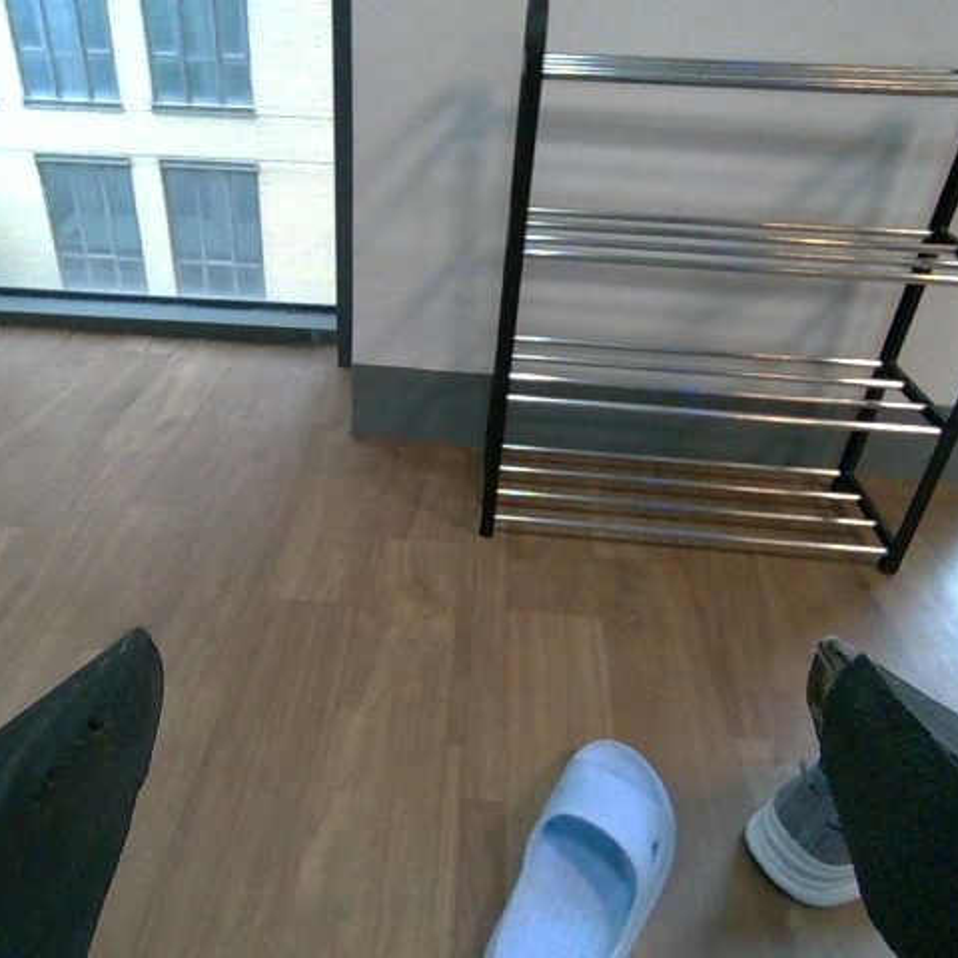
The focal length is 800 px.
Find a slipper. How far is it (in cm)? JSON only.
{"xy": [599, 847], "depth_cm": 57.3}
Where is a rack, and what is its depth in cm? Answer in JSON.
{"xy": [541, 487], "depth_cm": 107.4}
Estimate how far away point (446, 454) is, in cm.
115.2
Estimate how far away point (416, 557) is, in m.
0.928
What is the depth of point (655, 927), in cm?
57.7
